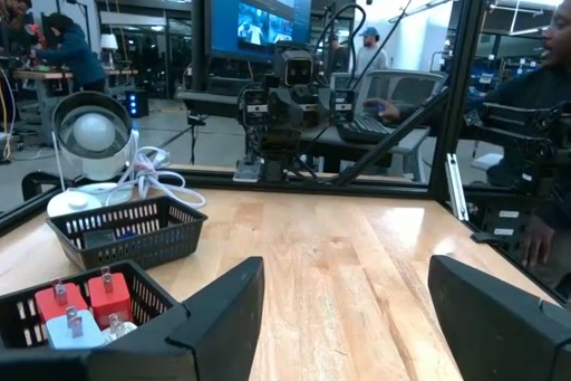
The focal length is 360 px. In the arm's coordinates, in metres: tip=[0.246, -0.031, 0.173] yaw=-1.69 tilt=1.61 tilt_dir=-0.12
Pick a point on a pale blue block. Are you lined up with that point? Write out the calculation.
Pale blue block: at (66, 331)
Spot straight below the gripper: below the image
Gap right in the image ~ -0.173 m
Gap up in the image ~ 0.112 m
Image right, in the arm's axes = (cos(yaw), sin(yaw)) = (cos(-1.69), sin(-1.69)) = (-0.119, -0.993)
Image up, in the arm's axes = (-sin(yaw), cos(yaw)) = (0.993, -0.119)
Move = gap right * image right + gap up * image up = -0.173 * (-0.119, -0.993) + 0.112 * (0.993, -0.119) = (0.132, 0.158) m
New position = tip + move = (0.246, -0.031) + (0.132, 0.158) = (0.378, 0.127) m
Distance to move = sqrt(0.132**2 + 0.158**2) = 0.206 m
Lined up (within 0.02 m)? 0.206 >= 0.02, so no
